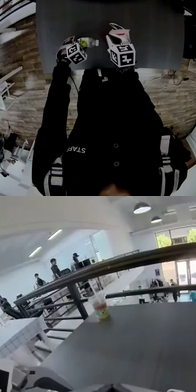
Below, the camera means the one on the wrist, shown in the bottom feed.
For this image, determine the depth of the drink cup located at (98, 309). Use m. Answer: The camera is 0.657 meters from the drink cup located at (98, 309).
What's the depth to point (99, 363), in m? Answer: Maybe 0.359 meters.
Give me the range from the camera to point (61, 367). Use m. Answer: Roughly 0.403 meters.
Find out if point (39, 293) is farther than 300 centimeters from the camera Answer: no
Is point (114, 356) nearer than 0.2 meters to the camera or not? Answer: no
